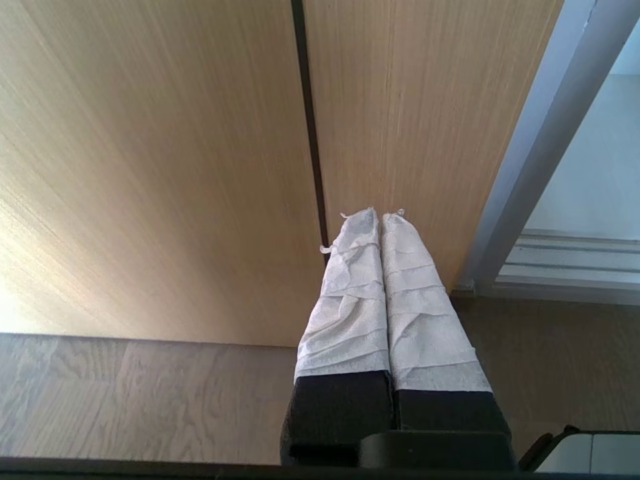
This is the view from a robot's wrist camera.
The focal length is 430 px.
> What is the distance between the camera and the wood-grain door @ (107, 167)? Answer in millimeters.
404 millimeters
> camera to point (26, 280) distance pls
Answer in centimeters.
62.0 centimeters
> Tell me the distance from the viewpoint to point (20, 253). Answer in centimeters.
55.7 centimeters
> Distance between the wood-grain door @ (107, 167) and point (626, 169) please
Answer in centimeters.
93.3 centimeters
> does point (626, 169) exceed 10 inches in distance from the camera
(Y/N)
Y
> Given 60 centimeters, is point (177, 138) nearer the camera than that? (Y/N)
Y
